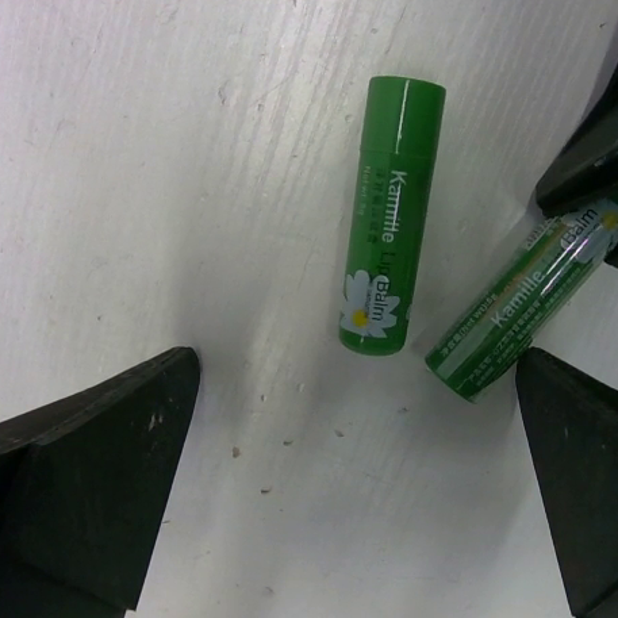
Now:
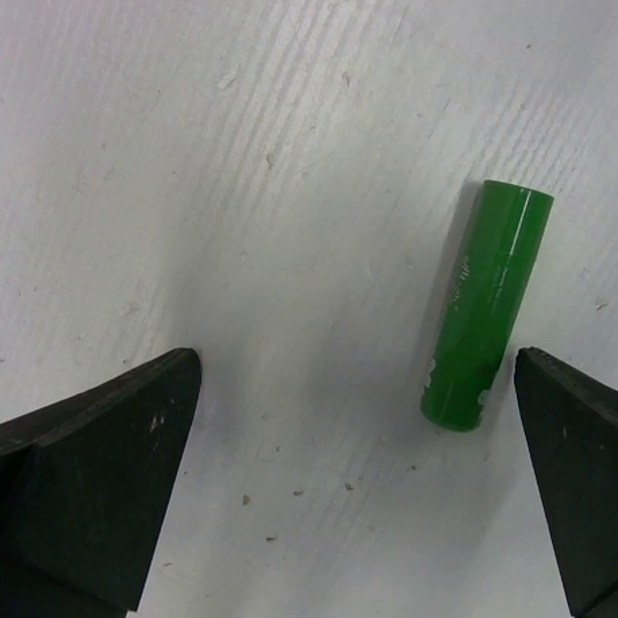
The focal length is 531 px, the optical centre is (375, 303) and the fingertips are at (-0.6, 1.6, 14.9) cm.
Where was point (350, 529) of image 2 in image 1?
[345, 477]
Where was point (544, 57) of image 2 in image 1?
out of view
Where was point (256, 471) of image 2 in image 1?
[243, 422]
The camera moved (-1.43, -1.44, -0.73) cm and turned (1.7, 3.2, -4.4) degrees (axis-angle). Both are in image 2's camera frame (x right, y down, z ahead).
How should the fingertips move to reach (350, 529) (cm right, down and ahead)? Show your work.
Same point in image 1: (345, 477)
Lens distortion: small
Corrected for the turn = (345, 477) rotated by (-1.7, -3.2, 4.4) degrees = (301, 492)
Parallax in x = 301 − 350 = -49 px
Pixels from centre = 301 − 375 = -74 px
Depth = (focal length × move right − pixels from centre × move ahead) / parallax = (531 × (-1.43) − (-74) × (-0.73)) / (-49) = (-759.33 − 54.02) / (-49) = -813.35 / (-49) = 16.6 cm
Right of the camera = (x − centre x) × depth / focal length = (350 − 375) × 16.6 / 531 = -0.8 cm
Down from the camera = (y − centre y) × depth / focal length = (529 − 303) × 16.6 / 531 = 7.1 cm
From the fingertips = (right, down, depth) − fingertips = (-0.8, 7.1, 16.6) − (-0.6, 1.6, 14.9) = (-0.2, 5.5, 1.7) cm
Between the fingers? no
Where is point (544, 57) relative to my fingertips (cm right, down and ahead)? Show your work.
Same point in image 1: out of view, so can't triangulate
Depth by eye ≈ 14.1 cm
Right of the camera = (x − centre x) × depth / focal length = (544 − 375) × 14.1 / 531 = 4.5 cm
Down from the camera = (y − centre y) × depth / focal length = (57 − 303) × 14.1 / 531 = -6.5 cm
From the fingertips = (right, down, depth) − fingertips = (4.5, -6.5, 14.1) − (-0.6, 1.6, 14.9) = (5.1, -8.1, -0.8) cm
Between the fingers? no
